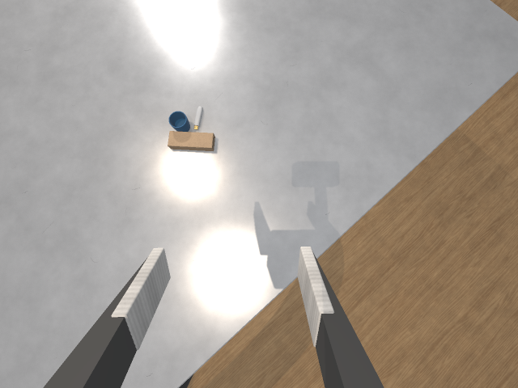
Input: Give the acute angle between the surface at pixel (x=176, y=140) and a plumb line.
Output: about 90°
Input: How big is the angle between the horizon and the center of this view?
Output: about 79°
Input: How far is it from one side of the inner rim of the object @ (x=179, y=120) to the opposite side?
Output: about 0.030 m
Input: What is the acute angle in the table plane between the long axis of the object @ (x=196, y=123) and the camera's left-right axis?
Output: about 81°
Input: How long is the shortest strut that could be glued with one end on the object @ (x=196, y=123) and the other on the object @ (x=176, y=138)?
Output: about 0.012 m
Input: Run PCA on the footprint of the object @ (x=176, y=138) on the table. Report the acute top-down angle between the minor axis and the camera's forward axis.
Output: about 3°
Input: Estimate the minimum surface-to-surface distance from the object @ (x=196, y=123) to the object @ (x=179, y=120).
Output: about 0.007 m
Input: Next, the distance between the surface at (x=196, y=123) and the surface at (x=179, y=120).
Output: about 0.034 m
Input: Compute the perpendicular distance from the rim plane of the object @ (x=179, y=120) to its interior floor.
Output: about 0.022 m
